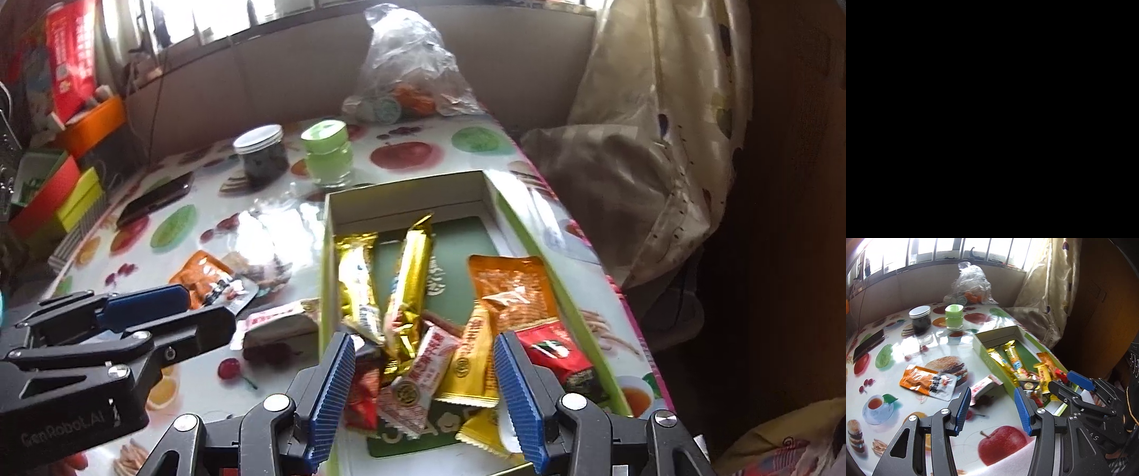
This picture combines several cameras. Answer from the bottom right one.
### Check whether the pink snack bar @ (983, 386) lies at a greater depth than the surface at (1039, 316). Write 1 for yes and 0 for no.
0

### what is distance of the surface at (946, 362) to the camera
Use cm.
About 23.1 cm.

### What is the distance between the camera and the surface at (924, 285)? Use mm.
About 380 mm.

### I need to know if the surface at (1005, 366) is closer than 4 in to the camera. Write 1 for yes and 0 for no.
0

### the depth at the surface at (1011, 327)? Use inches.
About 12.2 in.

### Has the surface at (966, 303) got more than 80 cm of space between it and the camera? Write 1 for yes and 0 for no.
0

